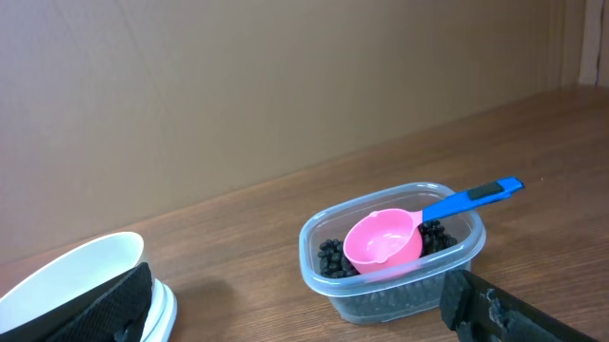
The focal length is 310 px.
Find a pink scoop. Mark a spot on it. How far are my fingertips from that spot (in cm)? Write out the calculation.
Where the fingertips would meet: at (300, 283), depth ≈ 9.5 cm
Pink scoop: at (383, 241), depth ≈ 30.8 cm
Ahead = object depth − fingertip depth = 30.8 − 9.5 = 21.3 cm
Right of the fingertips ≈ 8.3 cm
Down from the fingertips ≈ 3.7 cm
Total distance = √(ahead² + right² + down²) = √(21.3² + 8.3² + 3.7²) = 23.2 cm
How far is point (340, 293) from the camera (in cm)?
24.1
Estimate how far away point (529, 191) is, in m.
0.37
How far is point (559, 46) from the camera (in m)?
0.57
